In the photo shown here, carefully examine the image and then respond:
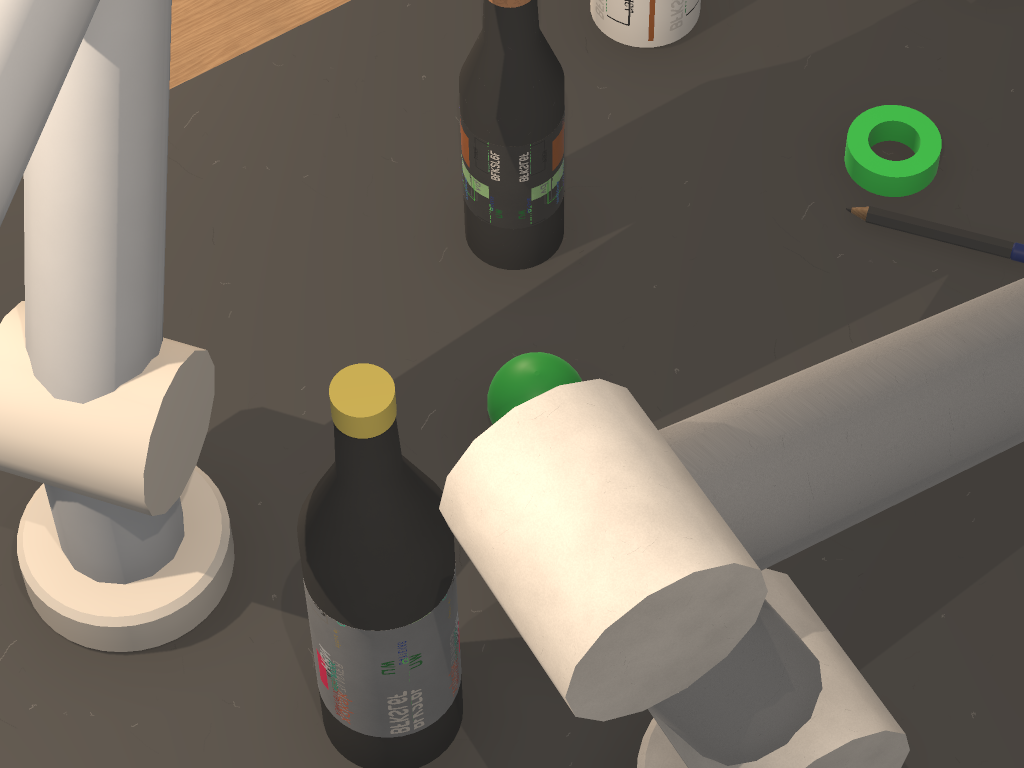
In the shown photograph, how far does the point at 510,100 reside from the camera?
5.211 ft

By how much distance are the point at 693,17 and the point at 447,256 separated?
235mm

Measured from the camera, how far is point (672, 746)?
1484mm

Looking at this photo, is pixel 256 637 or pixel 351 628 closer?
pixel 351 628

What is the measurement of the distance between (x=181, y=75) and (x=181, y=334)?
3.977ft

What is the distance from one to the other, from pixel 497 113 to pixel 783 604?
34.8 centimetres

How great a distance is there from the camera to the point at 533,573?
3.815 feet

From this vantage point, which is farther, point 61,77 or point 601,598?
point 61,77

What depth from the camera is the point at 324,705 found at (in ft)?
4.92

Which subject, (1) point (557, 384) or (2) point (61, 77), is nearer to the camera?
(2) point (61, 77)

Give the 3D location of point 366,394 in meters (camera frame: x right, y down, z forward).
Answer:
(-0.066, 0.005, 1.290)

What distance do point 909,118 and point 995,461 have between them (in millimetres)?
243

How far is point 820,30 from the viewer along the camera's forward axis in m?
1.82

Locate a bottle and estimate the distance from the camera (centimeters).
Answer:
(380, 588), 136.3 centimeters

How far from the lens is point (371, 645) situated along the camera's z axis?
1405mm

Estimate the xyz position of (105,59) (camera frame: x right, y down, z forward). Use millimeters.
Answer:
(-186, -148, 1303)

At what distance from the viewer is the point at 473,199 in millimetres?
1671

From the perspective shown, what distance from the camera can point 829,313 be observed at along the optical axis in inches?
66.42
